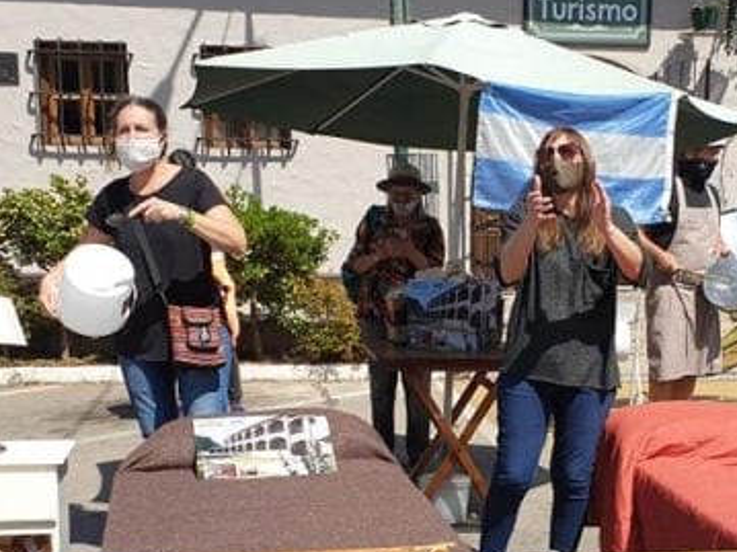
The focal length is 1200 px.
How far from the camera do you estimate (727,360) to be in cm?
856

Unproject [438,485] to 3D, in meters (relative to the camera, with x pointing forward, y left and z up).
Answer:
(5.50, -0.32, -0.97)

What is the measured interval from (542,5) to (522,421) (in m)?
9.08

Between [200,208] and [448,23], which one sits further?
[448,23]

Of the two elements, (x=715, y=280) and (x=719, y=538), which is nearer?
(x=719, y=538)

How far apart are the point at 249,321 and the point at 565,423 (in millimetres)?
6646

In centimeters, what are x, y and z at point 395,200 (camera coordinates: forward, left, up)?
(625, -14, 39)

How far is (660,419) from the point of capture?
426 centimetres

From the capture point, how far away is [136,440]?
7712 mm

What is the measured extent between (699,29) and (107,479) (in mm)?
8503

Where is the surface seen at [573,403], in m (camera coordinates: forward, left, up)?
(4.08, -0.71, -0.44)

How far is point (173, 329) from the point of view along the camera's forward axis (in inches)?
193

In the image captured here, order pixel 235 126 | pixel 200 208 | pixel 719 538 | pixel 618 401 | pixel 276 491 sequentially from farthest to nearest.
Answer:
1. pixel 235 126
2. pixel 618 401
3. pixel 200 208
4. pixel 276 491
5. pixel 719 538

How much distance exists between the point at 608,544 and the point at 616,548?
0.09 m

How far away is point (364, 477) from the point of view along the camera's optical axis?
4.23 metres

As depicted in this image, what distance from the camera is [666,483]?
3798 millimetres

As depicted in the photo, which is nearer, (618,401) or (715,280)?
(715,280)

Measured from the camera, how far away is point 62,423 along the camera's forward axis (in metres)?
8.29

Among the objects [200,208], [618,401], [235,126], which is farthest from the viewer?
[235,126]

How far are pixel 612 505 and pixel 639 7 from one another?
9.38m

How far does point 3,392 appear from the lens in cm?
959

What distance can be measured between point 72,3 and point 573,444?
9.28m

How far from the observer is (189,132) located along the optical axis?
40.6 ft
